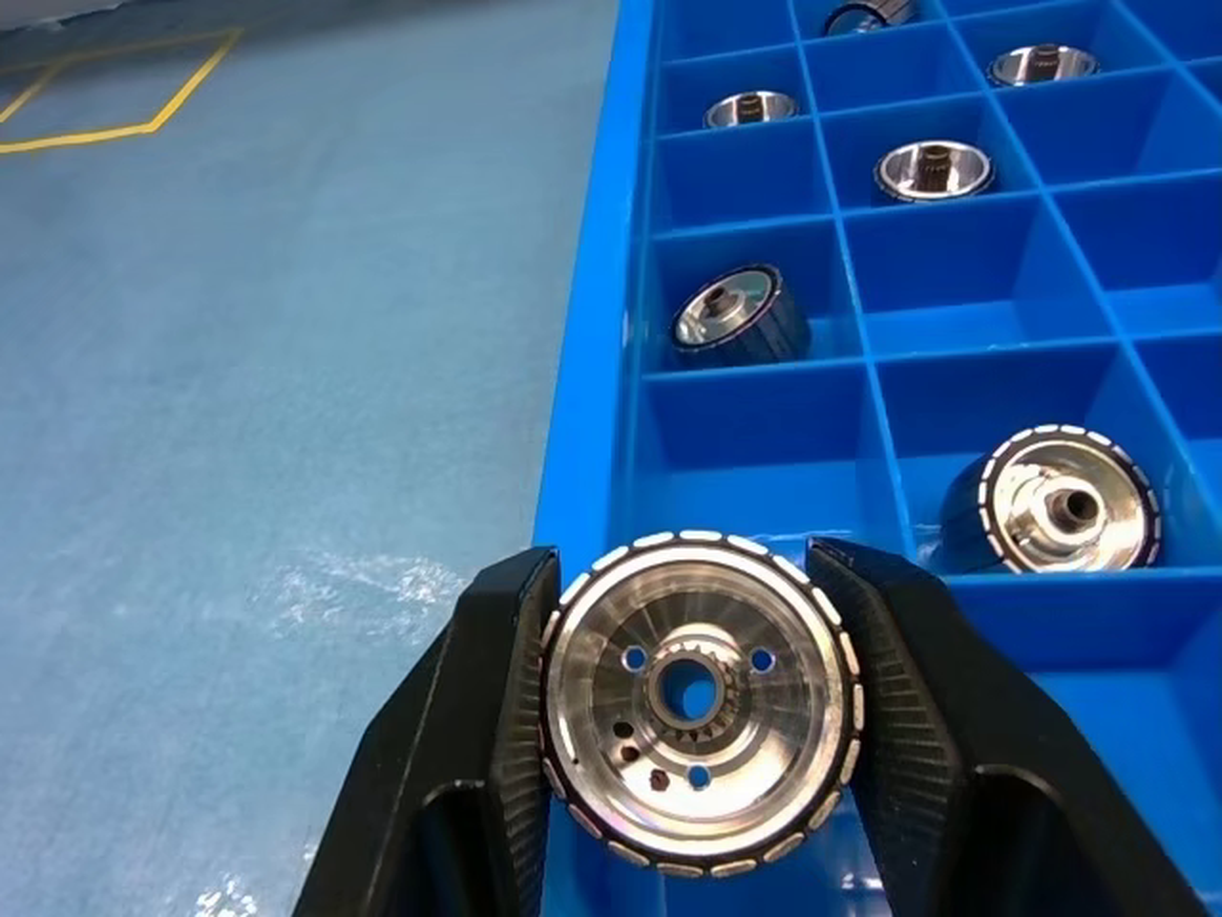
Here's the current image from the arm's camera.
the metal roller at (x=646, y=692) depth estimate = 90 millimeters
the metal roller at (x=646, y=692) breadth = 35 millimeters
